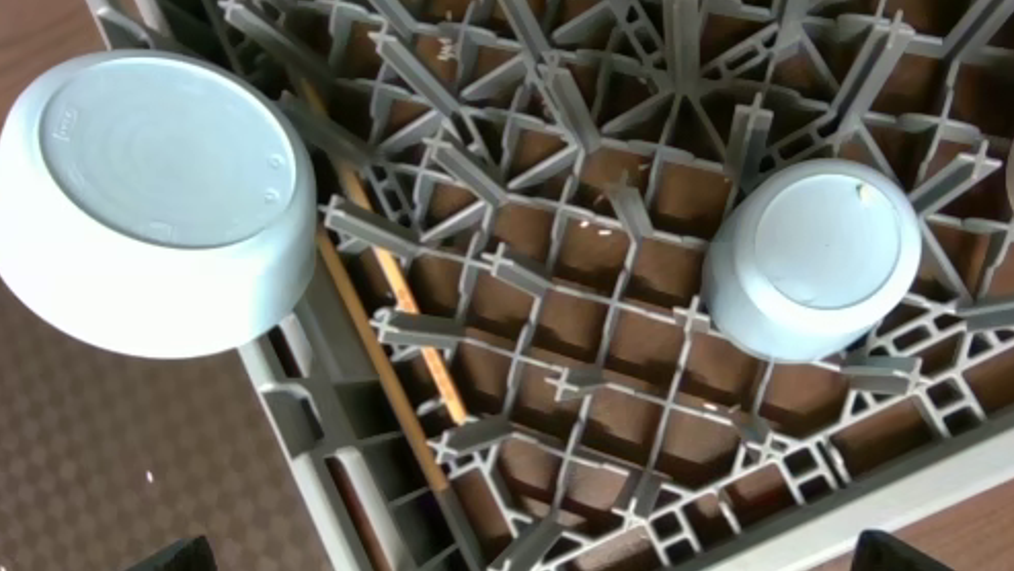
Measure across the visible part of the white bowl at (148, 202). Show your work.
Physical span ≈ 11.1 cm
Edges: (147, 52), (147, 356)
Span in pixels = 356 − 52 = 304 px
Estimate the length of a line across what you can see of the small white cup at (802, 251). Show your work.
Physical span ≈ 5.7 cm
Edges: (748, 197), (874, 324)
Span in pixels = √((874 − 748)² + (324 − 197)²) = 179 px
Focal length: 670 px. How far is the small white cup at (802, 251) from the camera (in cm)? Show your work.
Distance = focal length × physical span / span in pixels = 670 × 5.7 / 179 = 21.3 cm
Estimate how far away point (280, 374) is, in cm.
27.1
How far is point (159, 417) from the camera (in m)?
0.391
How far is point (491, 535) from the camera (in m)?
0.341
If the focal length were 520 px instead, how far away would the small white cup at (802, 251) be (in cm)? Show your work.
Distance = focal length × physical span / span in pixels = 520 × 5.7 / 179 = 16.6 cm
